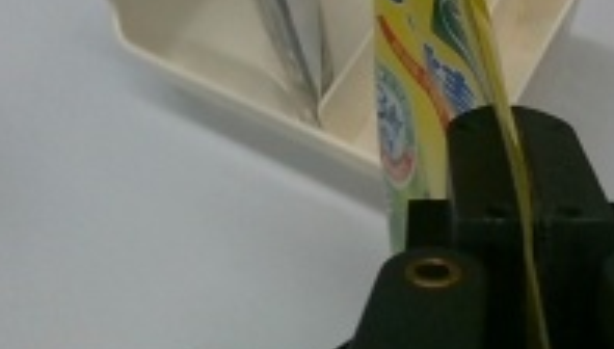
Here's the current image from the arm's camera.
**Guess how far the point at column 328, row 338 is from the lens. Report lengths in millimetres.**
336 millimetres.

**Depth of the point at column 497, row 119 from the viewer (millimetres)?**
102 millimetres.

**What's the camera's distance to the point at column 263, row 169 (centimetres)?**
38.2 centimetres.

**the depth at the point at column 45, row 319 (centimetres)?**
38.1 centimetres.

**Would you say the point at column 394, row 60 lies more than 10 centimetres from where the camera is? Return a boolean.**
True

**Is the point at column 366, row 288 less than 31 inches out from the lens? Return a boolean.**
True

